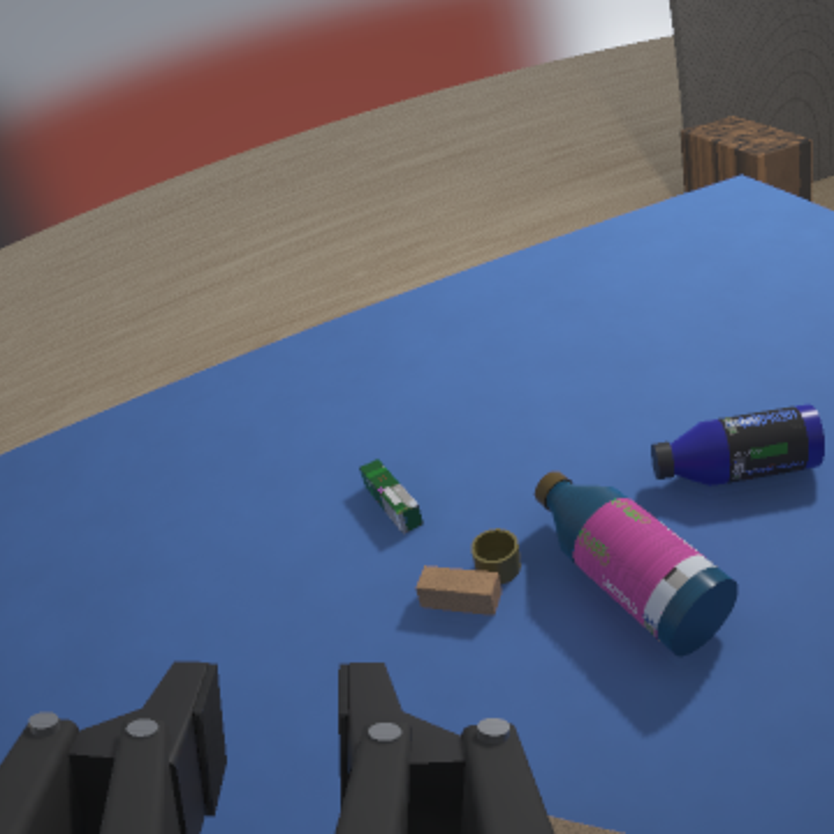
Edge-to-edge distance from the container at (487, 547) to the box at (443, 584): 0.7 cm
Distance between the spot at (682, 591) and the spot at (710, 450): 15.9 cm
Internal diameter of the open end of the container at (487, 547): 3.1 cm
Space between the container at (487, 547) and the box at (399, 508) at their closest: 6.7 cm
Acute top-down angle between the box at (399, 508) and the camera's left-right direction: 62 degrees
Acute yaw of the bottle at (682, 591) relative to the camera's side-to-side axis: 60 degrees
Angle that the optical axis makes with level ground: 35 degrees
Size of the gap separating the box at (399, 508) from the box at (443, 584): 6.5 cm
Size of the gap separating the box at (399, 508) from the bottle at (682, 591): 9.8 cm
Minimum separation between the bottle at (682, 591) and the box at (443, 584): 5.0 cm
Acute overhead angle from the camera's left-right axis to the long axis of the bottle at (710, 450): 1 degree
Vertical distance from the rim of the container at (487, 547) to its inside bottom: 2.2 cm
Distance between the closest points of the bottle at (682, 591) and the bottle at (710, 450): 4.8 cm
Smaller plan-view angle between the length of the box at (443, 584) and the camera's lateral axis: 17 degrees
